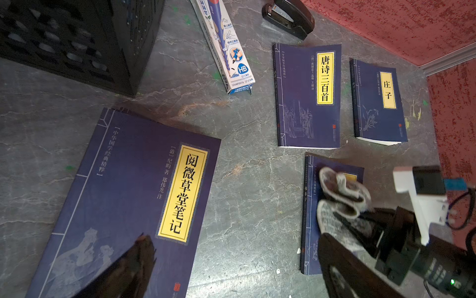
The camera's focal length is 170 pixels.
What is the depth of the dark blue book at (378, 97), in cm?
41.4
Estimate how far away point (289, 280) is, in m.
0.267
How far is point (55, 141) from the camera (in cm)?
17.9
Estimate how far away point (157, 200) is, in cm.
17.6
